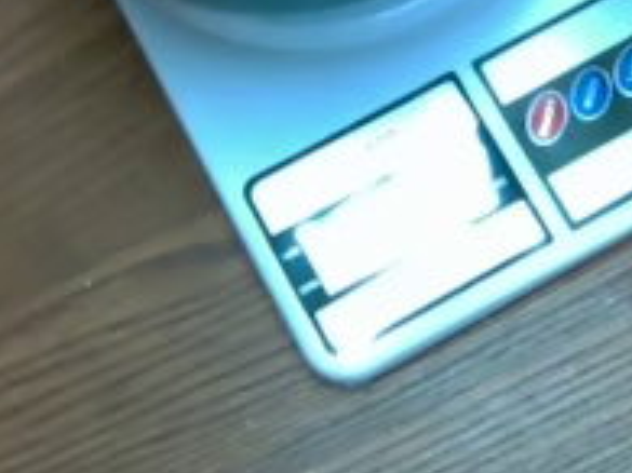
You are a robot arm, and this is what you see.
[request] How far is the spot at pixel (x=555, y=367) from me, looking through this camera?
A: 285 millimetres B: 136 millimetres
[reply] A: 285 millimetres
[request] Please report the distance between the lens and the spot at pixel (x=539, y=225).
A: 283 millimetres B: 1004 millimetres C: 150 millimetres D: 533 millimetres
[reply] A: 283 millimetres
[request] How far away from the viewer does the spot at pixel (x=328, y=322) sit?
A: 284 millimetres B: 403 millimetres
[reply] A: 284 millimetres
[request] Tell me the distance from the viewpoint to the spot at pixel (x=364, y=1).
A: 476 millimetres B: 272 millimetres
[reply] B: 272 millimetres
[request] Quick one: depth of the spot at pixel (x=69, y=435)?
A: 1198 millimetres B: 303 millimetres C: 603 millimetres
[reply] B: 303 millimetres
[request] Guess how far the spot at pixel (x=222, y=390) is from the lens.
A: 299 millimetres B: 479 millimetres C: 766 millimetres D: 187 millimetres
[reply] A: 299 millimetres
